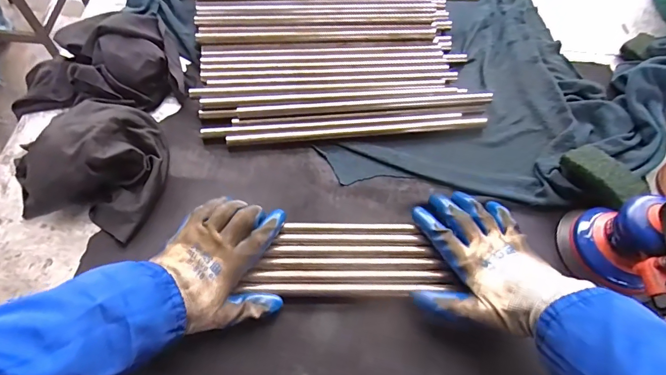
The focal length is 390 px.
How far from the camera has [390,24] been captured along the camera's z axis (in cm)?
59.1

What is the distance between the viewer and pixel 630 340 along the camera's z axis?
284 mm

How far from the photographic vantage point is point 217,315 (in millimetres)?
359

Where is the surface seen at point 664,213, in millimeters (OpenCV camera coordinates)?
(317, 25, 390)

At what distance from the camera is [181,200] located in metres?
0.450

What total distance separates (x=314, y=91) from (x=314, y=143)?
0.075 m

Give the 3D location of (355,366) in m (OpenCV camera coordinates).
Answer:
(0.021, 0.177, 0.380)

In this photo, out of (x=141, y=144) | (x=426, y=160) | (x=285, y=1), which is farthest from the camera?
(x=285, y=1)

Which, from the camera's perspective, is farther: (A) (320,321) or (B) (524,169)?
(B) (524,169)

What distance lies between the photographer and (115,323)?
0.942 feet

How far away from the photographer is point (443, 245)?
0.423 meters

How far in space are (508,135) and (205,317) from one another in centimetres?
45.2

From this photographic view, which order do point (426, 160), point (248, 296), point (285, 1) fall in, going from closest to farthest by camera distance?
1. point (248, 296)
2. point (426, 160)
3. point (285, 1)

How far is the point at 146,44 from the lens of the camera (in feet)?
1.727

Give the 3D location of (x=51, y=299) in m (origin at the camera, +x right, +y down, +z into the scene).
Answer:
(-0.214, 0.086, 0.281)

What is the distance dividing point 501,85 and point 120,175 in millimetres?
535

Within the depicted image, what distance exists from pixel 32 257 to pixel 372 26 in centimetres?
52.9

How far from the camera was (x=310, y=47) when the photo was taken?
57.3 centimetres

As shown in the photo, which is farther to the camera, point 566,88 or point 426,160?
point 566,88

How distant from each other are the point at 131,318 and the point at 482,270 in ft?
1.052

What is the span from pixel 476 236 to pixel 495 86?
10.76 inches

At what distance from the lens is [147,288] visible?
0.318 meters

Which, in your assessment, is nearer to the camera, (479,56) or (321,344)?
(321,344)
